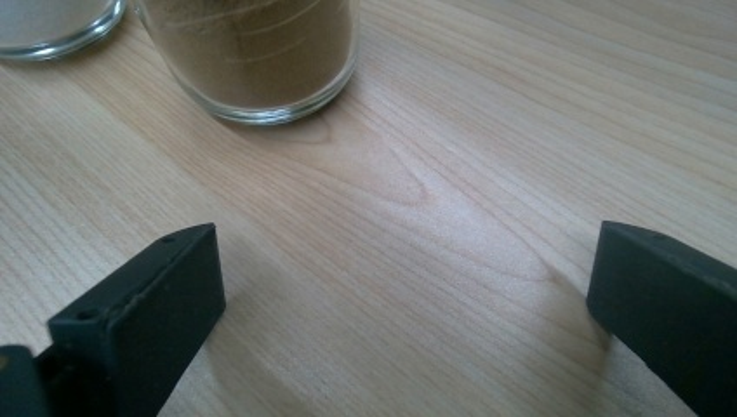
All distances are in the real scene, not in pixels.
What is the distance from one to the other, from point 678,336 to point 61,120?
0.516 ft

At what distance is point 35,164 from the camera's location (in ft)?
0.34

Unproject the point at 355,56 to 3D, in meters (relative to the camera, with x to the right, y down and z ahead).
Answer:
(-0.004, -0.045, 0.112)

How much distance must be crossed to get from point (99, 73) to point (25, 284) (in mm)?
69

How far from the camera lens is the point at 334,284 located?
88mm

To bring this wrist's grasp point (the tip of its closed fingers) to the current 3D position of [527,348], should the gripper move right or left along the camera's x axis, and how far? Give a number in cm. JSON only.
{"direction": "right", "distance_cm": 2.6}

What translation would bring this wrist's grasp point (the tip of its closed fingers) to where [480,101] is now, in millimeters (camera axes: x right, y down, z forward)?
(25, -39, 2)

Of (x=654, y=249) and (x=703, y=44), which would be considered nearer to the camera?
(x=654, y=249)

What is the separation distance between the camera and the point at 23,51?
0.383 ft

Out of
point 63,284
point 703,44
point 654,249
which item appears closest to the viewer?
point 654,249

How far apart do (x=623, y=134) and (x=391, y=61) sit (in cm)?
7.3

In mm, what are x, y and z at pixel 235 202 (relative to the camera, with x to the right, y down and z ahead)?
(-34, -2, 98)

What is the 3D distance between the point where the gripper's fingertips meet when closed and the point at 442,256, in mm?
24

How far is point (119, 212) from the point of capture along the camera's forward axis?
0.318 ft

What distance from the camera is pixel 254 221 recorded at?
0.10m

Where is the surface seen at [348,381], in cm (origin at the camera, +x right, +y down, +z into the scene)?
(-0.4, 3.6, 7.8)

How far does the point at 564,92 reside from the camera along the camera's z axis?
0.381ft

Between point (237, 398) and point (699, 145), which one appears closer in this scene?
point (237, 398)

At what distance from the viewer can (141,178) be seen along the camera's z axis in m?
0.10

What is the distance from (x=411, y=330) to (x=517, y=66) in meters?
0.09

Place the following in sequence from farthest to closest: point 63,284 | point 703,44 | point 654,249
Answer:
point 703,44 > point 63,284 > point 654,249

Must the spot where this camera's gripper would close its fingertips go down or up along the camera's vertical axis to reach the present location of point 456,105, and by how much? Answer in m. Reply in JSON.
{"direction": "up", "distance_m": 0.038}

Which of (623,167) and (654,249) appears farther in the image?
(623,167)

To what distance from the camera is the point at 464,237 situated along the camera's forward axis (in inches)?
3.68

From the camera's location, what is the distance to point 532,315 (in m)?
0.08

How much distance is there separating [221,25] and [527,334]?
0.302 feet

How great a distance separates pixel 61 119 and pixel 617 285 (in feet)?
0.49
